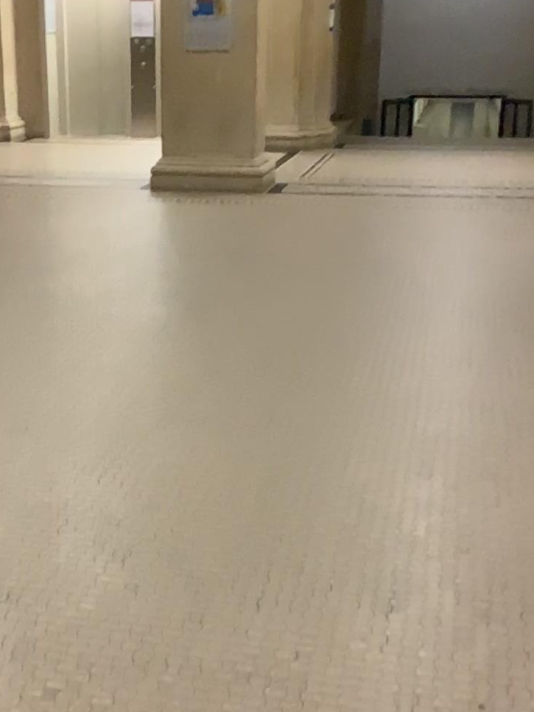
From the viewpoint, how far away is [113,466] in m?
3.78

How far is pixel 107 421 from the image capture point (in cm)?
418

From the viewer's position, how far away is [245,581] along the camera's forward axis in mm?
3022

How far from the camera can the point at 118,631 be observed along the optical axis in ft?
9.03

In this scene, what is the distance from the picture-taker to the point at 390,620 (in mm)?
2857

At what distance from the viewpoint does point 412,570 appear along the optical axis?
3121 millimetres
